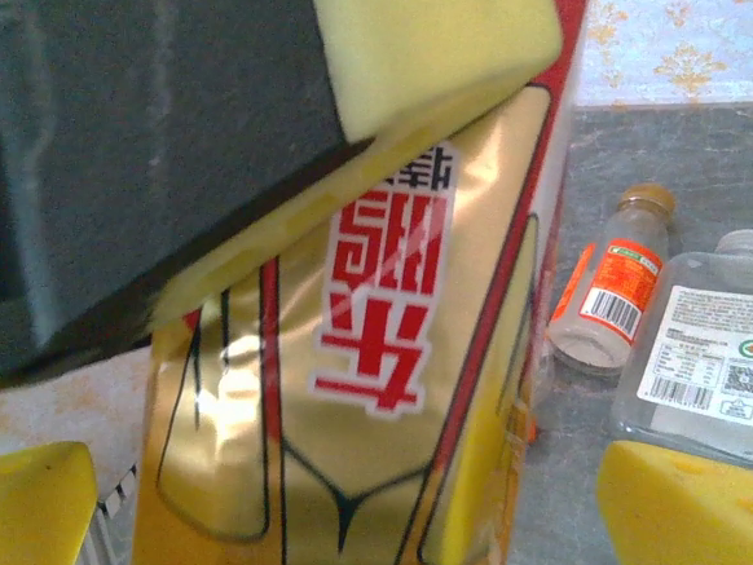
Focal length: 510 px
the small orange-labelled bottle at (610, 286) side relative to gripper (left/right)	right
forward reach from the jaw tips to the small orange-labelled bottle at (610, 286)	0.241 meters
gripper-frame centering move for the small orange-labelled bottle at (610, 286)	right 0.184 meters and down 0.087 meters
